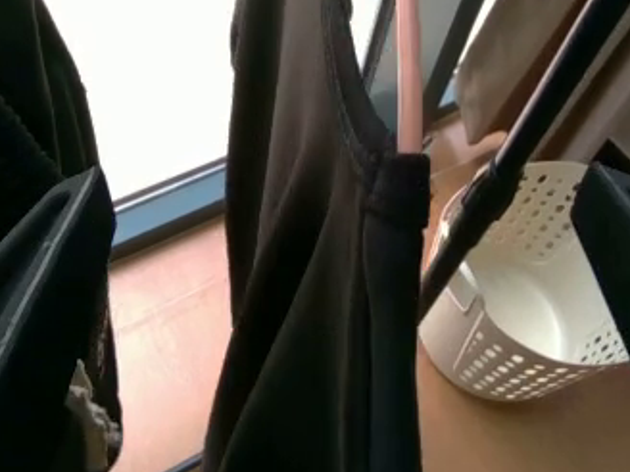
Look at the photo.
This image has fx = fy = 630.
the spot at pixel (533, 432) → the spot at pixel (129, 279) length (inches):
33.2
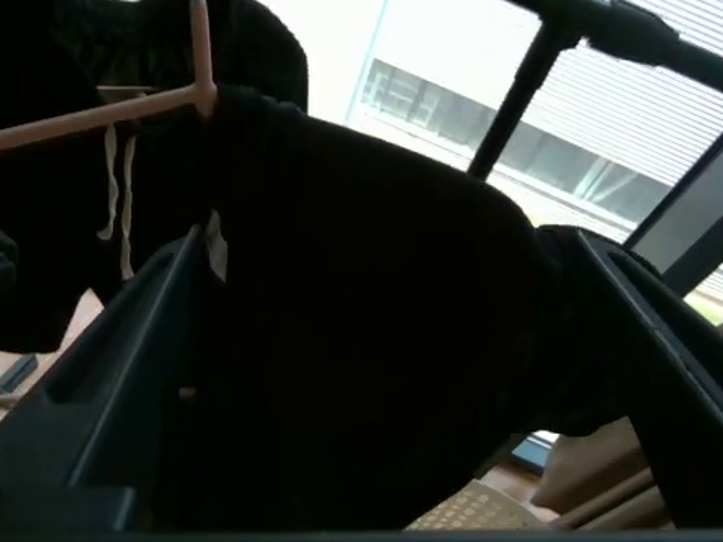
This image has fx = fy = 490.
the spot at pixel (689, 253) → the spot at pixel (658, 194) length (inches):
6.0
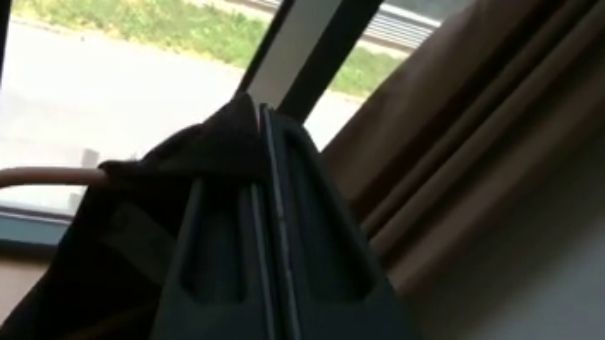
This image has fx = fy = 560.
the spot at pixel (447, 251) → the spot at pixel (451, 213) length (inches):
2.9
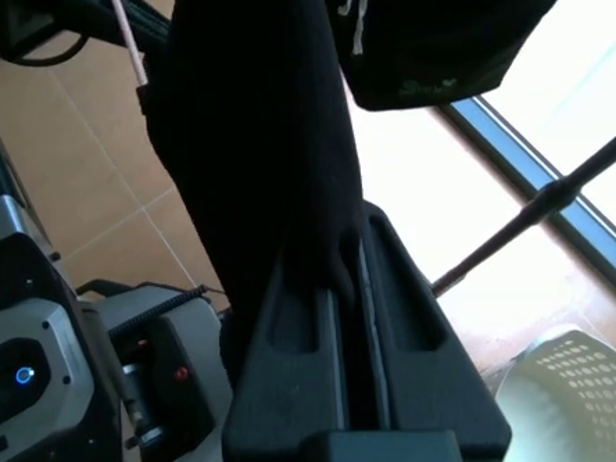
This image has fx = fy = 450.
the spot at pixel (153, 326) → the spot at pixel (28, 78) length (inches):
38.9
